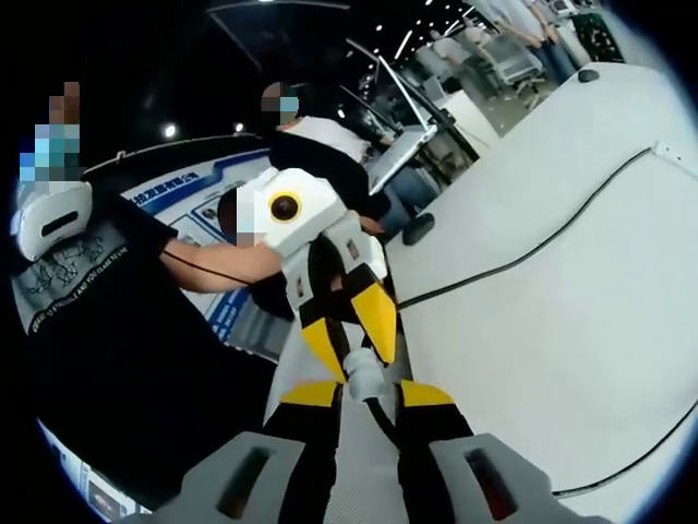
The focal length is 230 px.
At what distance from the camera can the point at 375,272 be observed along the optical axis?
0.166 meters

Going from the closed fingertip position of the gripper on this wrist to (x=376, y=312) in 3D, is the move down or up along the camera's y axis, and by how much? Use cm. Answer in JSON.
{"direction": "up", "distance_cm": 3.6}

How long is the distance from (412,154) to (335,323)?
20.68 inches

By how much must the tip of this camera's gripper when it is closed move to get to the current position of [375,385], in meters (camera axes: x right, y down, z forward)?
(0.004, -0.003, -0.018)

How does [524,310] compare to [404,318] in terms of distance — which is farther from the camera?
[404,318]

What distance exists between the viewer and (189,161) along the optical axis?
6.090ft

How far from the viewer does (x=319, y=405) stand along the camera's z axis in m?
0.079

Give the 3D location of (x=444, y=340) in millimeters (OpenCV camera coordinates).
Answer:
(124, 100, 309)

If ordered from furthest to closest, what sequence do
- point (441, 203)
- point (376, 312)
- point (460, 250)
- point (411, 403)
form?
1. point (441, 203)
2. point (460, 250)
3. point (376, 312)
4. point (411, 403)

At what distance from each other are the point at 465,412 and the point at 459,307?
158 mm

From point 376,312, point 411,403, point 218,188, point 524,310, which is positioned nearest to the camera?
point 411,403

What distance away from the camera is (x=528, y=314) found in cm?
22.1

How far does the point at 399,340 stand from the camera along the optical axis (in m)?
0.437

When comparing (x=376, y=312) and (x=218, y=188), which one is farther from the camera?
(x=218, y=188)

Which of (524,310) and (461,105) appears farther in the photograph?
(461,105)

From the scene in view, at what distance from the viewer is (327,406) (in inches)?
3.11

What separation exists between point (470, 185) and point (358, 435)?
0.570m

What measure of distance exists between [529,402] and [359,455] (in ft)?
0.763

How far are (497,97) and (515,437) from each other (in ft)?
14.835

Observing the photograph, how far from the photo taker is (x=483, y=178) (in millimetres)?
461

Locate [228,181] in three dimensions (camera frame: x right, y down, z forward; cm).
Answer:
(-154.2, -105.7, 226.3)

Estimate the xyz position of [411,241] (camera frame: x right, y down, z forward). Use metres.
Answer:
(0.125, -0.070, 0.537)

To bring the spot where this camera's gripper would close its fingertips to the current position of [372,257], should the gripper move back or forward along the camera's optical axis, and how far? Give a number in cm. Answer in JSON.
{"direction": "forward", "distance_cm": 4.3}

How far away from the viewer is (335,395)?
0.293 ft

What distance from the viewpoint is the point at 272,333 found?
155.2cm

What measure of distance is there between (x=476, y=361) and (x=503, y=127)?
2.964 metres

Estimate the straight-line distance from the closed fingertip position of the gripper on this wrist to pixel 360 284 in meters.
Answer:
0.062
